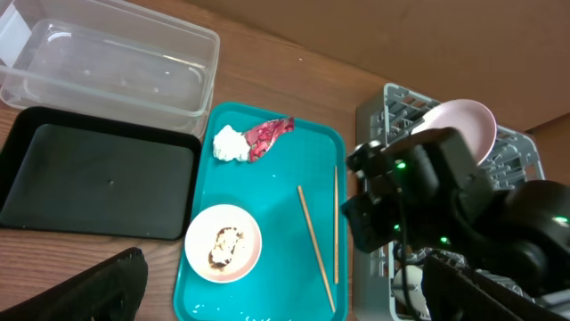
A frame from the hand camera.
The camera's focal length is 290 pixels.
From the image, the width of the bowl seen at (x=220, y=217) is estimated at 12.3 cm.
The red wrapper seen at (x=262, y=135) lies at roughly 56.2 cm from the camera.
